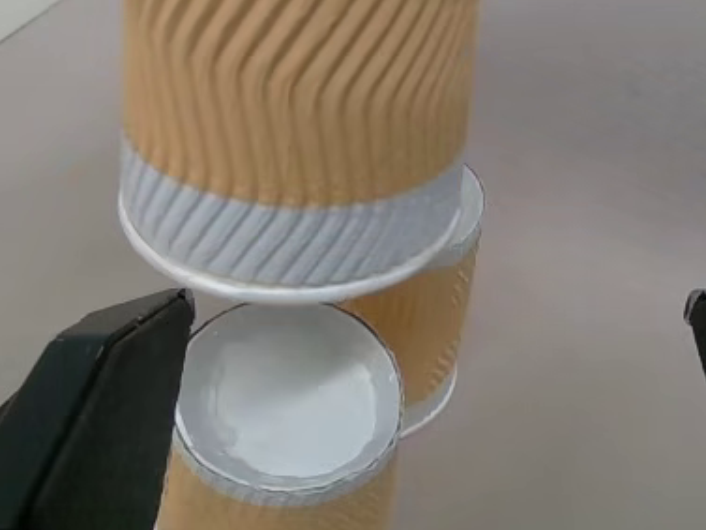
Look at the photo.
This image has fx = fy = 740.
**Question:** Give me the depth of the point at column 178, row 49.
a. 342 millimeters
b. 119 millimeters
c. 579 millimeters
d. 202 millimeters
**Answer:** b

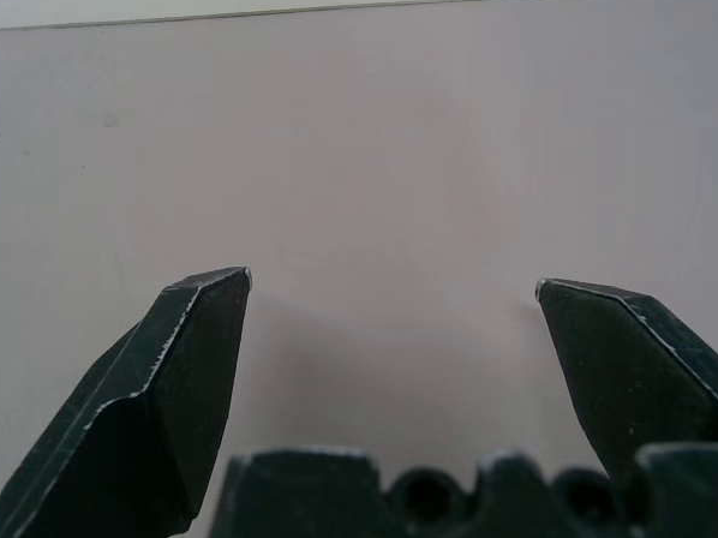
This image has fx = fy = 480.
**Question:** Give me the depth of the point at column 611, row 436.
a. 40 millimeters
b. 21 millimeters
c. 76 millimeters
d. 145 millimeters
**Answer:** c

